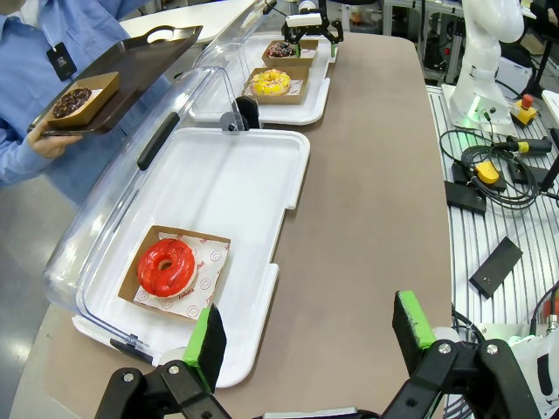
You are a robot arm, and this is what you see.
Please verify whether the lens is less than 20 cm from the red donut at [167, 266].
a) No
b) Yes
a)
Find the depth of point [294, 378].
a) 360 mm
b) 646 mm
a)
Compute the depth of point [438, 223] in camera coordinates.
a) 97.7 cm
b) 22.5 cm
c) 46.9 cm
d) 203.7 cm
c)
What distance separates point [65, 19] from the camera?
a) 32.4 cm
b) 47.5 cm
b)
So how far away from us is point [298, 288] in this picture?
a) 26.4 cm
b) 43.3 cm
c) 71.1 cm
b)
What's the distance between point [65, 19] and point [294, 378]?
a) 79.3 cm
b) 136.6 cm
a)
